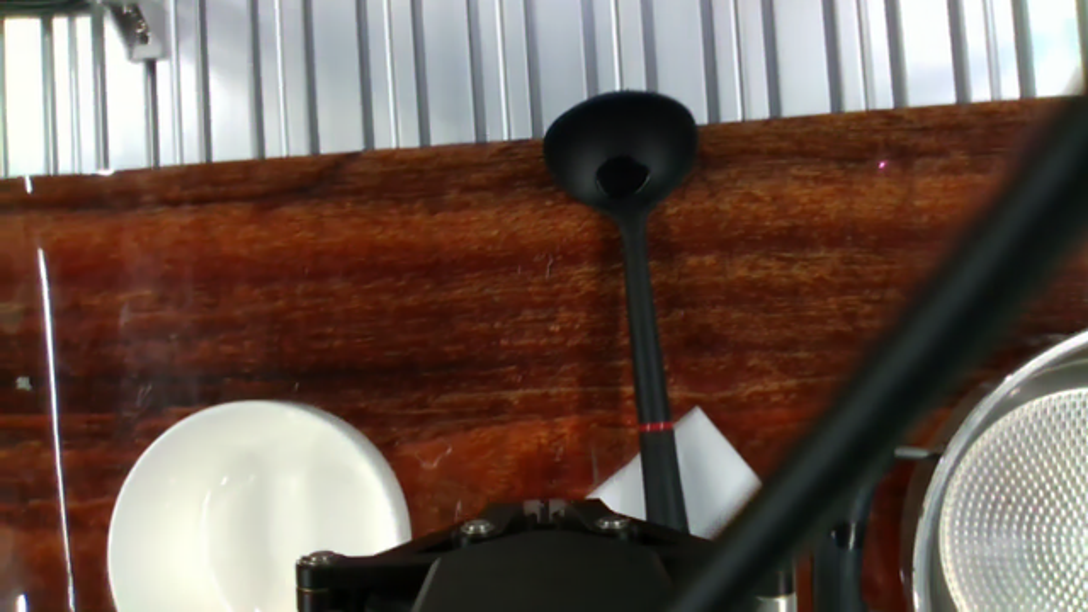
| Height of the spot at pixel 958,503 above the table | 16mm |
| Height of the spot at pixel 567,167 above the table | 20mm |
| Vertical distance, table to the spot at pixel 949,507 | 17mm |
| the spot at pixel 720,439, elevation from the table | 27mm |
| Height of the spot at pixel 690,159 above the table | 22mm |
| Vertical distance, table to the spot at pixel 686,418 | 23mm |
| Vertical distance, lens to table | 525mm |
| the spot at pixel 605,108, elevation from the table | 32mm |
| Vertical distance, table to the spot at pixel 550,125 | 0mm |
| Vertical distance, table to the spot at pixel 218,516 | 20mm |
